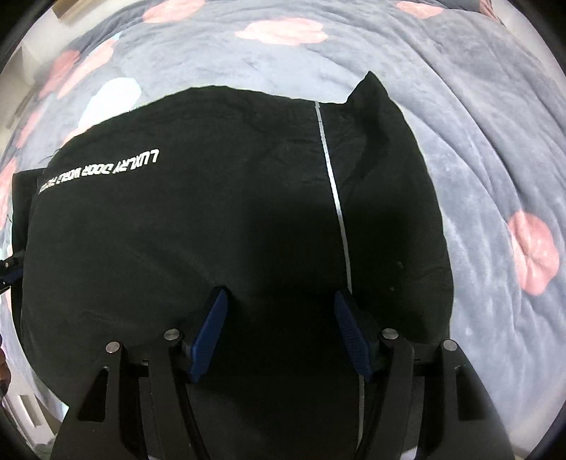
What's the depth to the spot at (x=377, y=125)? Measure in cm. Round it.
around 13 cm
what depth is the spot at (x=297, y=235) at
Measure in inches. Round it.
around 5 in
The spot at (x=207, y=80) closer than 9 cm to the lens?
no
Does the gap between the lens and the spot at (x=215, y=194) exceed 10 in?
no
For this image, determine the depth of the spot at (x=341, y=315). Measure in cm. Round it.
around 10 cm
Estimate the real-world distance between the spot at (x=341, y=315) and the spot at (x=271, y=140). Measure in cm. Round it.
around 11 cm
